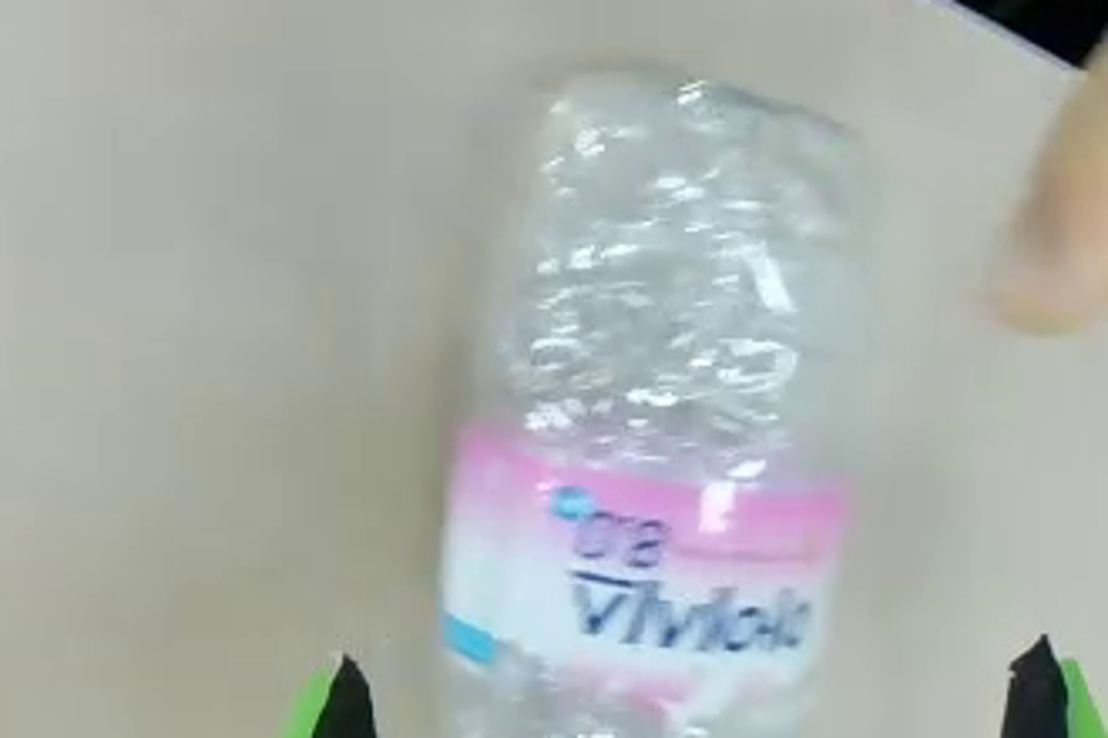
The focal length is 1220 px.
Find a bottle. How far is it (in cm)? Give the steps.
Position in the image: (646, 491)
Edge pixels: (443, 572), (826, 620)
Apparent size = √((826 − 443)² + (620 − 572)²) = 386 px
Physical size ≈ 5.6 cm
Depth = focal length × physical size ÷ apparent size = 1220 × 5.6 ÷ 386 = 17.7 cm
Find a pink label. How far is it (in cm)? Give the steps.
Position in the image: (666, 592)
Edge pixels: (447, 547), (824, 611)
Apparent size = √((824 − 447)² + (611 − 547)²) = 382 px
Physical size ≈ 5.6 cm
Depth = focal length × physical size ÷ apparent size = 1220 × 5.6 ÷ 382 = 17.9 cm
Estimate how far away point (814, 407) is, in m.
0.174
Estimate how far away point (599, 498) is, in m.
0.164
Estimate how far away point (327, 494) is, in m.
0.198
